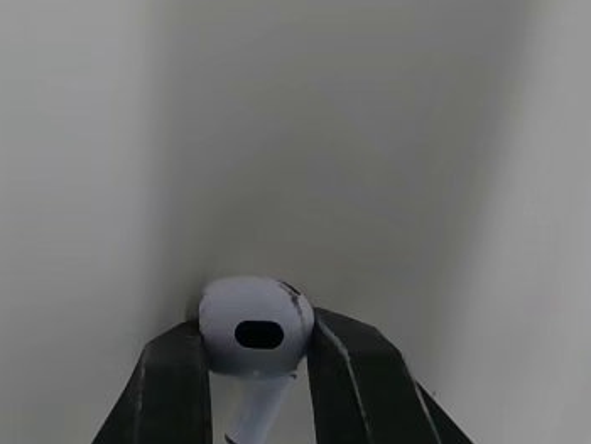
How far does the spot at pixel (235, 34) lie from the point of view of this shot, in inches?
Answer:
3.3 in
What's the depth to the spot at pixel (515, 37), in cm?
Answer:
9.1 cm
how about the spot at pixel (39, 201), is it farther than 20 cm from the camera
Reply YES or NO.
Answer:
NO
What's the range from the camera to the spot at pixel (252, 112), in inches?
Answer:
3.5 in
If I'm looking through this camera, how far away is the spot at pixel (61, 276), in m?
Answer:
0.092 m
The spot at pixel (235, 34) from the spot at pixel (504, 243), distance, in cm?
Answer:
5.1 cm
